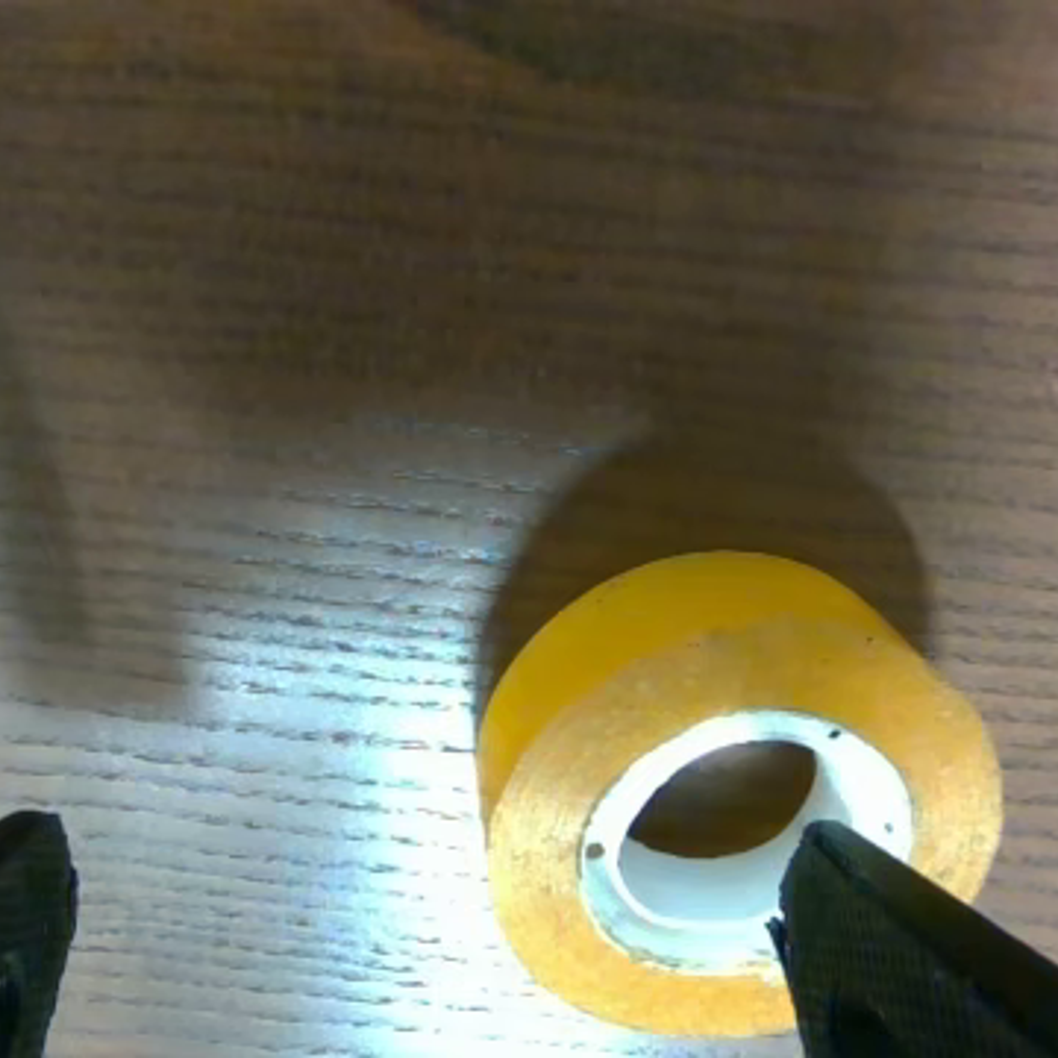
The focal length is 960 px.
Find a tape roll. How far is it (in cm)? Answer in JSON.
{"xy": [721, 650], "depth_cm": 9.6}
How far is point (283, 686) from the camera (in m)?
0.116
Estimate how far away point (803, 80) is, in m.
0.094
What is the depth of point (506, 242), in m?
0.099
